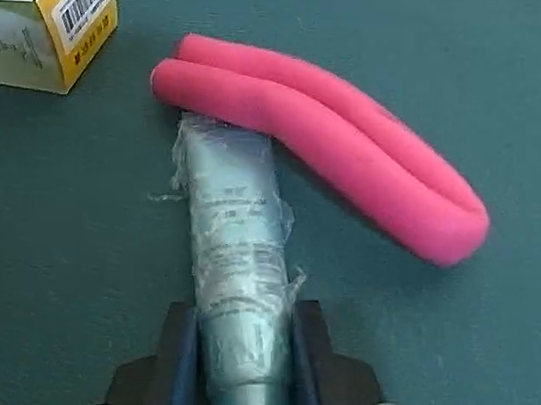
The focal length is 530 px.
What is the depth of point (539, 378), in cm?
11.6
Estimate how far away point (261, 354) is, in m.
0.112
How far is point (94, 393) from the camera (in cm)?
12.2
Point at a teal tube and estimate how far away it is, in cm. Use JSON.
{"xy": [239, 261], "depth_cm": 12.8}
